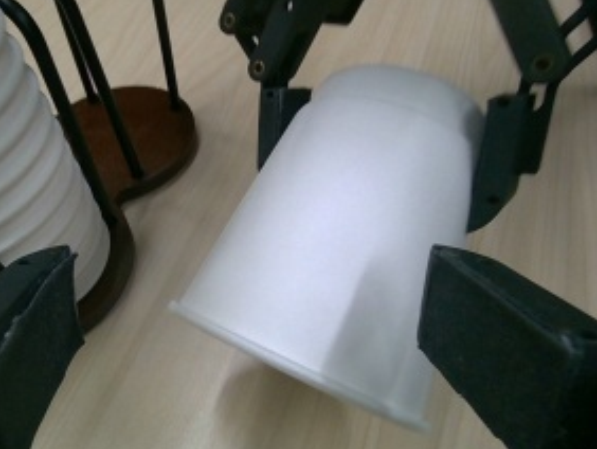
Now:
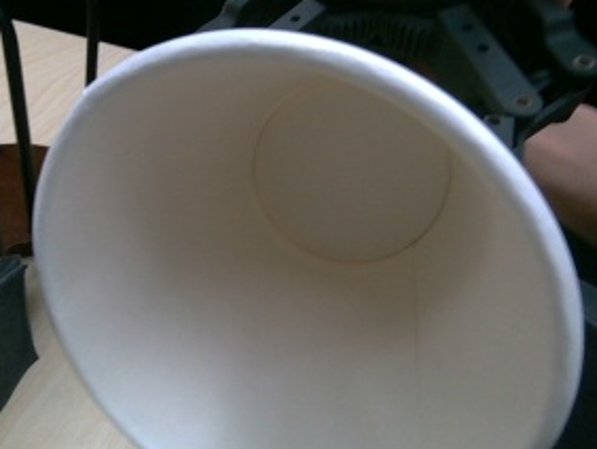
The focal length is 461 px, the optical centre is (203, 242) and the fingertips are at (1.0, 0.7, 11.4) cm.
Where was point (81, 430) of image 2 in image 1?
[194, 349]
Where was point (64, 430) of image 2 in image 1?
[181, 350]
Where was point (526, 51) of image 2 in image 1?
out of view
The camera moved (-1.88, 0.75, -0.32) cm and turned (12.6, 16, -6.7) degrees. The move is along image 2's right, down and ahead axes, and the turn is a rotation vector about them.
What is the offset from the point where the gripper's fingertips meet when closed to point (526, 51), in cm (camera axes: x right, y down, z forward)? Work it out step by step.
Same point in image 1: out of view, so can't triangulate
Depth ≈ 13.7 cm
Right of the camera = (x − centre x) × depth / focal length = (526 − 203) × 13.7 / 461 = 9.6 cm
Down from the camera = (y − centre y) × depth / focal length = (51 − 242) × 13.7 / 461 = -5.7 cm
From the fingertips = (right, down, depth) − fingertips = (9.6, -5.7, 13.7) − (1.0, 0.7, 11.4) = (8.6, -6.4, 2.3) cm
Between the fingers? no
